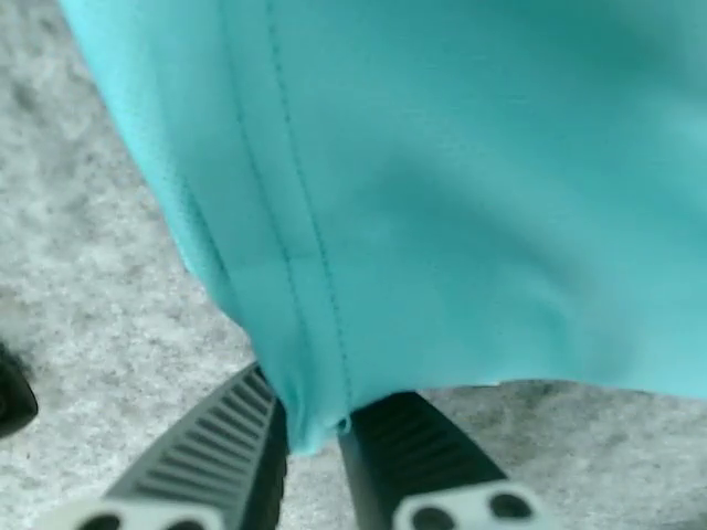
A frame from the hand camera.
<question>Measured from the camera, is the spot at pixel column 21, row 290 farther than the spot at pixel column 565, row 425? Answer yes or no.</question>
<answer>No.</answer>
<question>The spot at pixel column 20, row 399 — depth in centimetres?</question>
<answer>12.1 cm.</answer>
<question>Which lies at the greater depth: the spot at pixel column 157, row 274 or the spot at pixel column 200, row 476?</question>
<answer>The spot at pixel column 157, row 274.</answer>
<question>Which one is less deep in the scene, the spot at pixel column 82, row 45 or the spot at pixel column 623, row 414?</question>
<answer>The spot at pixel column 82, row 45.</answer>
<question>Give the 3D distance separating the spot at pixel column 200, row 476 and the spot at pixel column 20, row 399. (Unit: centimetres)</question>
<answer>6.6 cm.</answer>
